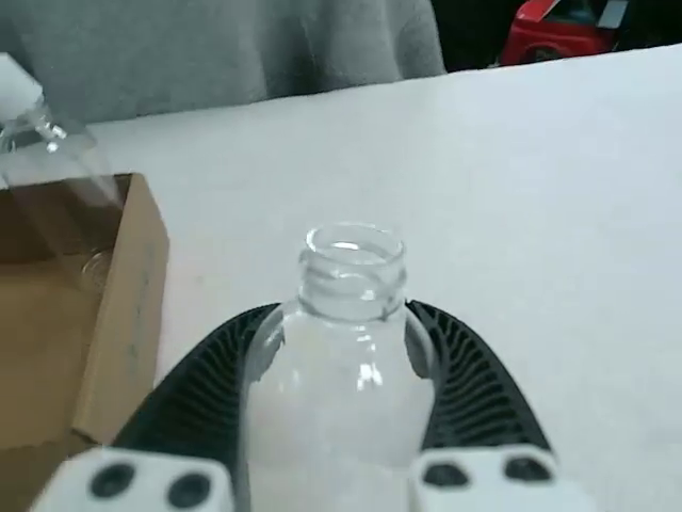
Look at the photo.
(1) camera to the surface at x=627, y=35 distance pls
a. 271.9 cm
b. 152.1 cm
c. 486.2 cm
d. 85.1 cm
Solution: b
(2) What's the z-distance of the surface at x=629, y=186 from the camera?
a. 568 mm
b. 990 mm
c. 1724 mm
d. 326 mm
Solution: d
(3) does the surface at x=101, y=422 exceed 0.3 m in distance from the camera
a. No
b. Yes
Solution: a
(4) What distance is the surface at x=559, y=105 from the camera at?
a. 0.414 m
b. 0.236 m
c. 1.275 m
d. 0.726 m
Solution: a
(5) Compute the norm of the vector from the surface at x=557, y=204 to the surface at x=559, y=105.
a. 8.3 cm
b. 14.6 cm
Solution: b
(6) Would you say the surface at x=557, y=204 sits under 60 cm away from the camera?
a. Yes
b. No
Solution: a
